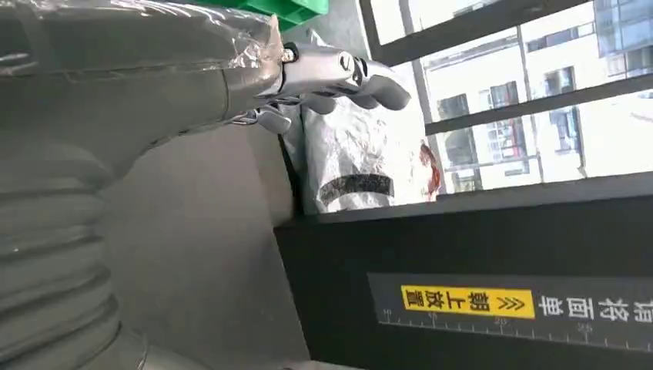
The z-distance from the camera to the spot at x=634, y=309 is 19 cm.
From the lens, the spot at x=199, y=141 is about 25 cm away.
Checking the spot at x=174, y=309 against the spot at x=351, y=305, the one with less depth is the spot at x=174, y=309.
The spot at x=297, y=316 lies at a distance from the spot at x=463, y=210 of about 19 cm.
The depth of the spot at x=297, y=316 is 32 cm.
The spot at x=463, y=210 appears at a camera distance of 22 cm.
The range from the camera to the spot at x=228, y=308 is 25 cm.
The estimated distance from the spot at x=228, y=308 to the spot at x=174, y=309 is 5 cm.
